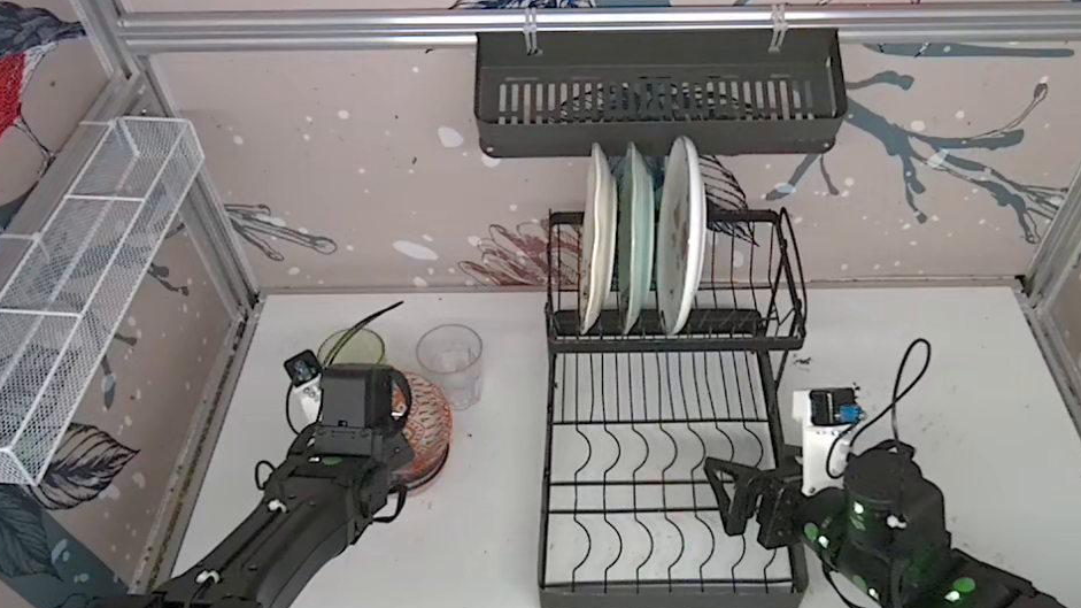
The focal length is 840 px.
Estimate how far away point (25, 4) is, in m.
0.829
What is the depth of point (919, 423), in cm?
108.1
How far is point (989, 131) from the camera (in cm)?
108.7
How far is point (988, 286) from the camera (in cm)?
124.7
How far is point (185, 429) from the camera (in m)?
1.139
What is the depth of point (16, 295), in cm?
75.2
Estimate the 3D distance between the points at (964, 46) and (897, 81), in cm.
8.1
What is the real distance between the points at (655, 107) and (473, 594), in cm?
63.6
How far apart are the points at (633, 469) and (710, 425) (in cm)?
11.7
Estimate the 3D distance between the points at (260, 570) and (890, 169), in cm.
95.4
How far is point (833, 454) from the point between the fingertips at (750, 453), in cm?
14.0
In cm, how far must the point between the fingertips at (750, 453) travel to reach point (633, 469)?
22.2
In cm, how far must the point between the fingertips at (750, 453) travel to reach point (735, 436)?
22.3
